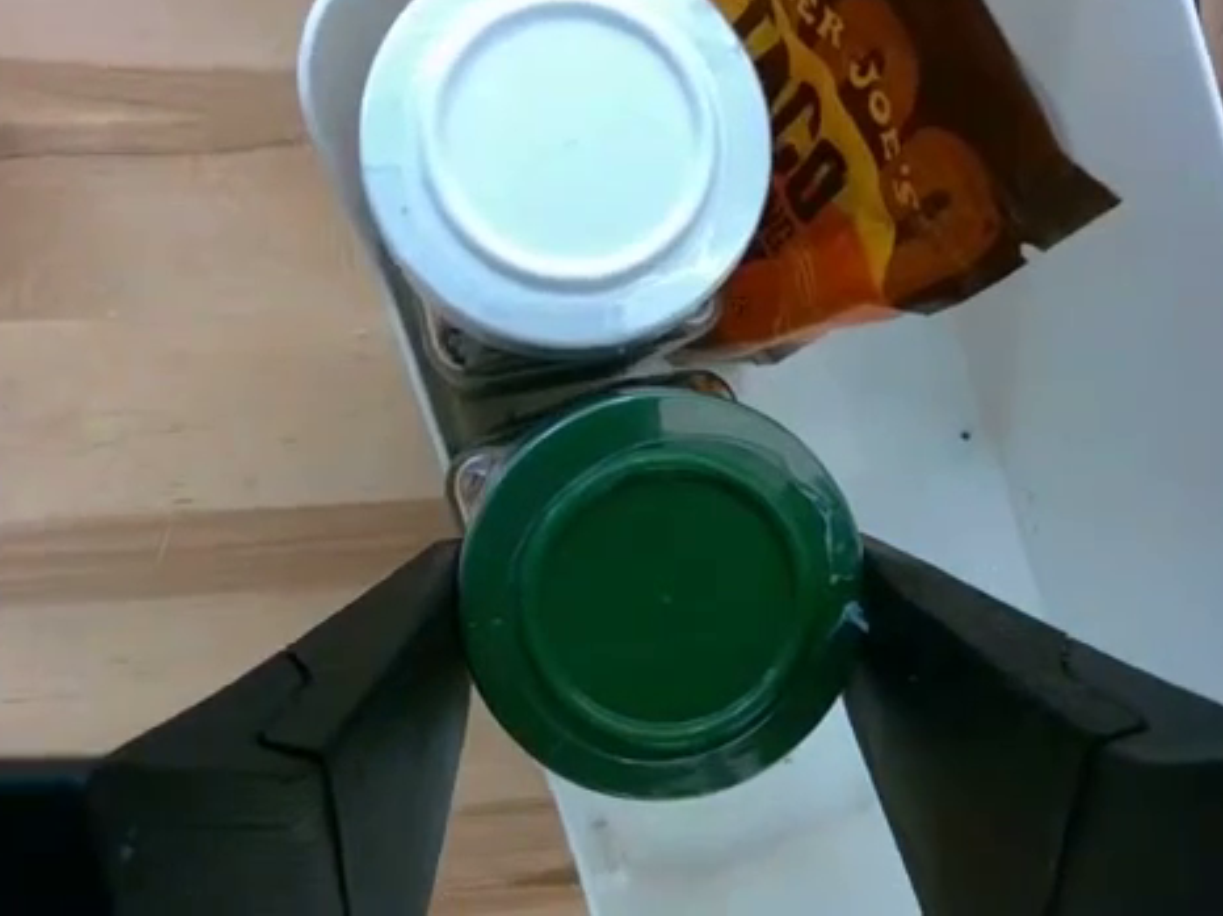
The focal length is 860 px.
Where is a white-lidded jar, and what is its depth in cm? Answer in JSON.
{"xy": [568, 150], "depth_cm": 9.0}
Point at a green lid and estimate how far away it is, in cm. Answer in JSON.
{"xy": [654, 594], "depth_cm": 9.0}
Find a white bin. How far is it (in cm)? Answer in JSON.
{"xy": [1064, 444], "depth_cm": 20.0}
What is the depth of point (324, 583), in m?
0.196
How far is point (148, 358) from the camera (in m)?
0.191
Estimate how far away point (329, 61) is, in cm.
11.2
